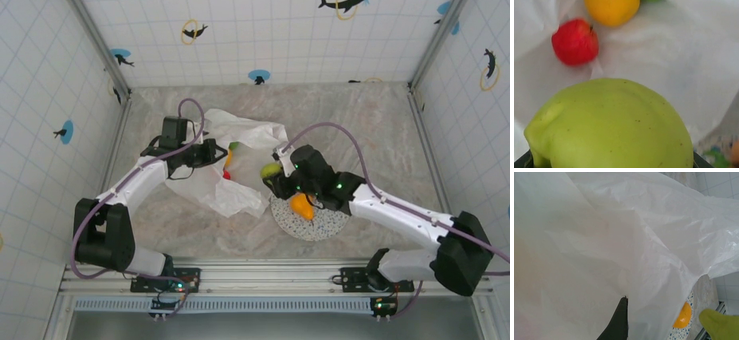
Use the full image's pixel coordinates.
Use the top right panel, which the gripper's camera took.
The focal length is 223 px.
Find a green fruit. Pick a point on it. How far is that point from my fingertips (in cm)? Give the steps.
Where the fingertips would meet: pixel (609, 155), depth: about 9.5 cm
Green fruit: pixel (611, 148), depth: about 6.7 cm
Ahead = object depth - fingertip depth = 6.7 - 9.5 = -2.8 cm
Right of the fingertips: about 0.0 cm
Down from the fingertips: about -1.3 cm
Distance = sqrt(ahead^2 + right^2 + down^2) = sqrt((-2.8)^2 + 0.0^2 + (-1.3)^2) = 3.1 cm
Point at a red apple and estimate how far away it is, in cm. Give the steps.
Location: (574, 42)
Edges: (566, 21), (583, 64)
Size in the image = sqrt((583 - 566)^2 + (64 - 21)^2) = 46 px
Actual size: about 6.1 cm
Depth = focal length * actual size / size in the image = 223 * 6.1 / 46 = 29.6 cm
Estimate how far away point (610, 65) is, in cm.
31.0
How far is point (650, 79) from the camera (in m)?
0.29
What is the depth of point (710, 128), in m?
0.25
